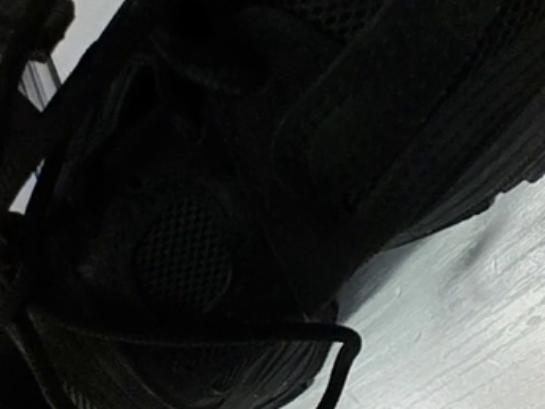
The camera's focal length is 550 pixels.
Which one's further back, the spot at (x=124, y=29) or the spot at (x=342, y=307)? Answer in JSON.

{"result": "spot at (x=342, y=307)"}

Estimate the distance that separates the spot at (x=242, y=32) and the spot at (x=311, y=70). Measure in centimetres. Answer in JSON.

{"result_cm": 1.2}

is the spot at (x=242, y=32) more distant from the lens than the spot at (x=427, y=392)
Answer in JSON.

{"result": false}

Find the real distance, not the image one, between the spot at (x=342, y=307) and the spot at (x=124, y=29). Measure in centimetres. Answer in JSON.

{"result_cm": 12.6}

